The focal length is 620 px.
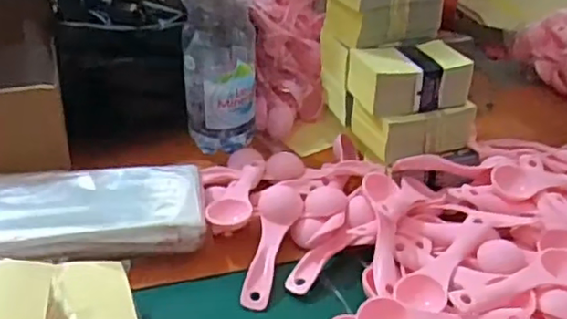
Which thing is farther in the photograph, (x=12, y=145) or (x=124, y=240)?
(x=12, y=145)

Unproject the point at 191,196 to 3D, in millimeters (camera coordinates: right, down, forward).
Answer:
(-74, 30, 500)

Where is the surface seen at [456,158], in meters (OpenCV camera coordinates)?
(0.159, -0.001, 0.571)

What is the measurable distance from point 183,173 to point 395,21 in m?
0.24

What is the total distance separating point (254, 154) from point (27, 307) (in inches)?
11.02

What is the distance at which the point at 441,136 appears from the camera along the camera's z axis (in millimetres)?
558

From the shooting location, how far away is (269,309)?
0.45m

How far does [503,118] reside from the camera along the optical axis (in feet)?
2.31

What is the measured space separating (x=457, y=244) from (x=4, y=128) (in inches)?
20.79

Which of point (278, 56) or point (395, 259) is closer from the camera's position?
point (395, 259)

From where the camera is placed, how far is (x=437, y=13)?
58.4 cm

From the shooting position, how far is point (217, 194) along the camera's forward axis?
0.53m

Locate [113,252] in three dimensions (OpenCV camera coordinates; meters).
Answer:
(-0.125, 0.069, 0.459)

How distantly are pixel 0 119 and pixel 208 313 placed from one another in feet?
1.36

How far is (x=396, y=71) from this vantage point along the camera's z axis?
52.2cm

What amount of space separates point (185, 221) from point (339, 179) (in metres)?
0.16

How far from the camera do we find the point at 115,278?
41.6cm

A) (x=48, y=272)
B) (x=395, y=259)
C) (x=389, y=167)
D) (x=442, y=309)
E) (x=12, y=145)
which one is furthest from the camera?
(x=12, y=145)

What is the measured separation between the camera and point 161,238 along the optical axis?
47.1 centimetres

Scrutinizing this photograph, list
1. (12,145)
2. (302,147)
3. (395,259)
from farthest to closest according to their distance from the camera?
(12,145) → (302,147) → (395,259)

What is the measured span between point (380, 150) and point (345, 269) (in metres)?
0.11

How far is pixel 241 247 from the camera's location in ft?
1.67

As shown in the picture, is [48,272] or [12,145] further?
[12,145]
